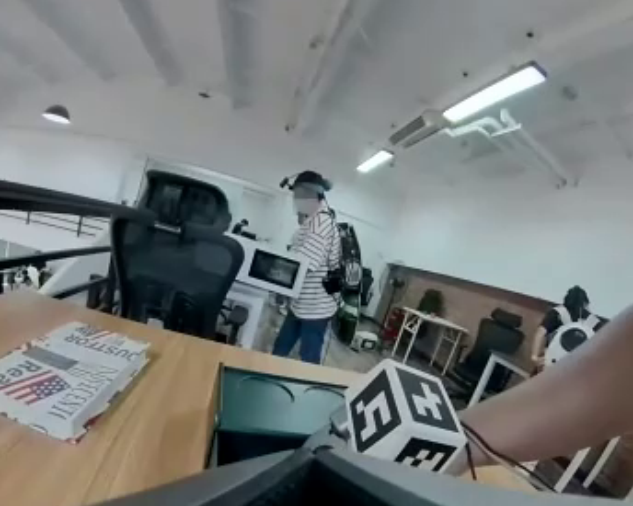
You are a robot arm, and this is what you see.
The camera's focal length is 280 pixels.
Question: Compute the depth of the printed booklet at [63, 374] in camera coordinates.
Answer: Close to 263 millimetres.

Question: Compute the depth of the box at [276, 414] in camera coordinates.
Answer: Close to 303 millimetres.

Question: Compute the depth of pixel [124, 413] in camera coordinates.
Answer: Close to 281 millimetres.

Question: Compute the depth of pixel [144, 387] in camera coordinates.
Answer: Close to 355 millimetres.

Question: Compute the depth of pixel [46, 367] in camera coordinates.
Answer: Close to 260 millimetres.

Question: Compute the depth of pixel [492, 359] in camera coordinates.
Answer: Close to 2218 millimetres.

